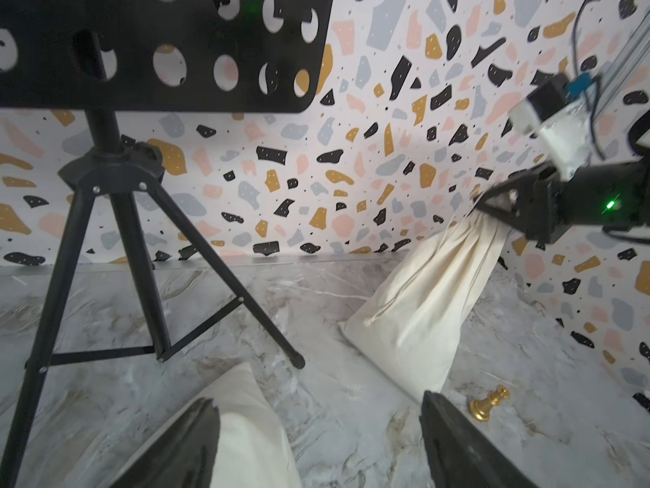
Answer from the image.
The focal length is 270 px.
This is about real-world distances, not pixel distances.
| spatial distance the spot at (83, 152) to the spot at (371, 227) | 53.9 cm |
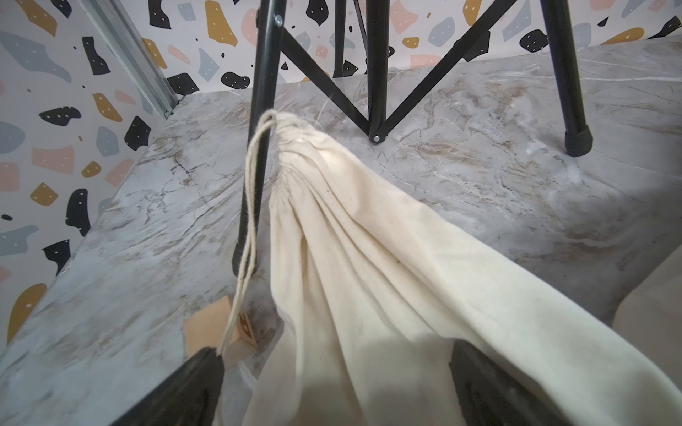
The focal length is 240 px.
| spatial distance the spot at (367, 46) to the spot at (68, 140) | 37.0 cm |
